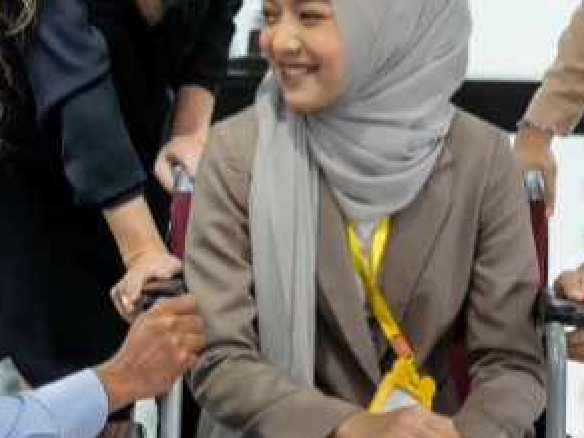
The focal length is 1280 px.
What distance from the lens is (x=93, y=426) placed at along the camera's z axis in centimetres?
186

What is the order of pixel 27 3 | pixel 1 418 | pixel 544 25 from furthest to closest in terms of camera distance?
pixel 544 25, pixel 27 3, pixel 1 418

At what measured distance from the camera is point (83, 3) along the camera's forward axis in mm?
2189

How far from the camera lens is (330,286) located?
2.03m

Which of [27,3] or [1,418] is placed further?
[27,3]

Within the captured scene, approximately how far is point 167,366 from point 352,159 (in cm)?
44

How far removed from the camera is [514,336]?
2.04m

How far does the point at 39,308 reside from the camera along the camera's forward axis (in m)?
2.44

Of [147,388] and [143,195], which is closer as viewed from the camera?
[147,388]

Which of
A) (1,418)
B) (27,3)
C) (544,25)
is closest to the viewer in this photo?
(1,418)

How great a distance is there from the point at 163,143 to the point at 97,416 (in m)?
0.80

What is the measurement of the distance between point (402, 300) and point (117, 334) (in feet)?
2.21

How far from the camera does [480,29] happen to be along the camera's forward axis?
9.35 feet

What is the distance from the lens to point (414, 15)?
2.01 m

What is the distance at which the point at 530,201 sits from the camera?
2177 millimetres

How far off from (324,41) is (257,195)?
0.27 meters

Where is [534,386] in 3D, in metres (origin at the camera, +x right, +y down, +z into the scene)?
(0.37, 0.26, 2.01)

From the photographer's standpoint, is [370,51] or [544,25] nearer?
[370,51]

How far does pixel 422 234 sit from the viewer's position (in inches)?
80.9

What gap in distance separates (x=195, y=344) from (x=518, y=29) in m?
1.30

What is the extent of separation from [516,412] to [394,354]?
23 centimetres

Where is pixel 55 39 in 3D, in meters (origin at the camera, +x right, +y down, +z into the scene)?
(-0.40, -0.31, 2.17)

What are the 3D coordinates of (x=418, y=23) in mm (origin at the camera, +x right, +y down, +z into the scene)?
(201, -311, 2021)
